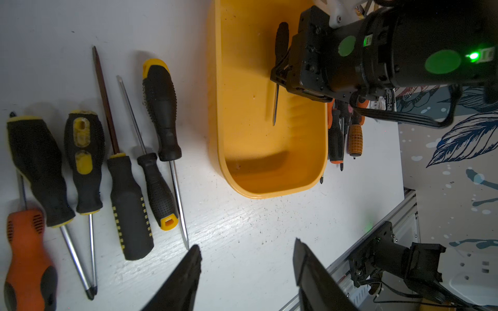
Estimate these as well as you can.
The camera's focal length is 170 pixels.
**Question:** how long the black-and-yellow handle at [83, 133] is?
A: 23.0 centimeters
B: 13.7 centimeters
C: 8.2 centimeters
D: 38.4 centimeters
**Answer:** C: 8.2 centimeters

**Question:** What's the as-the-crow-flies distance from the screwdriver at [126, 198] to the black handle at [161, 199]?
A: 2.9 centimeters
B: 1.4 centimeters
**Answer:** A: 2.9 centimeters

